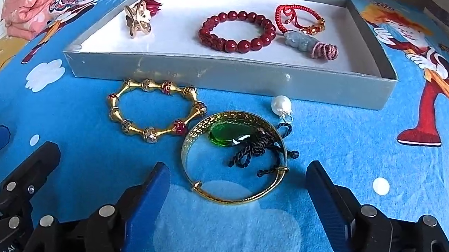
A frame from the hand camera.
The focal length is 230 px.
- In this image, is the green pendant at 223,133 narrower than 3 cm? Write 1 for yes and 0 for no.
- 1
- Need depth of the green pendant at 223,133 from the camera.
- It's roughly 137 mm from the lens.
